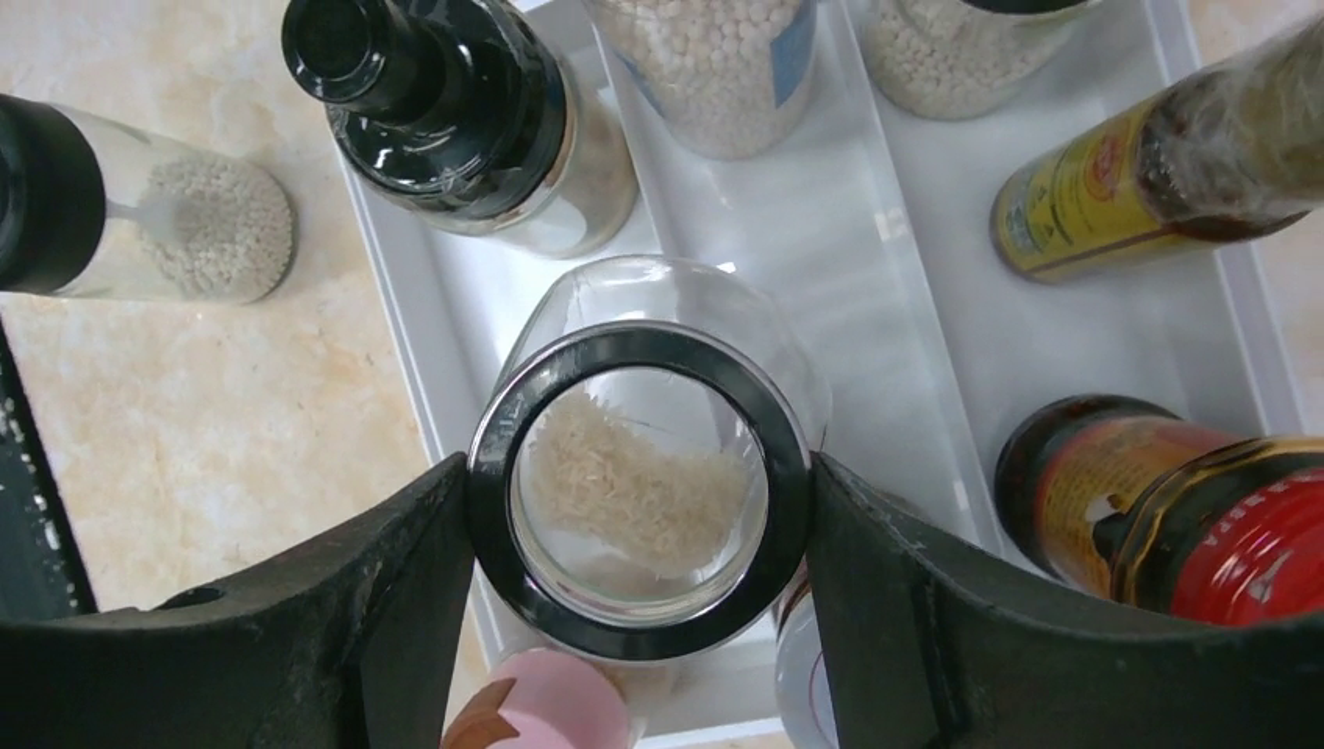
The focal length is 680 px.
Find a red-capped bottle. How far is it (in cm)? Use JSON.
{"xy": [1202, 514], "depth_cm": 13.4}
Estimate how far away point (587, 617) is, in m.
0.132
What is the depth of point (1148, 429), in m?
0.183
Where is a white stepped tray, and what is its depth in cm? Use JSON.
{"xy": [876, 281], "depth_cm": 25.4}
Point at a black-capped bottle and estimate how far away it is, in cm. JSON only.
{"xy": [453, 117], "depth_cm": 15.6}
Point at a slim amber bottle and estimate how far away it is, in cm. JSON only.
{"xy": [1156, 164], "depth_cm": 13.4}
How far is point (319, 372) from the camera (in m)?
0.306
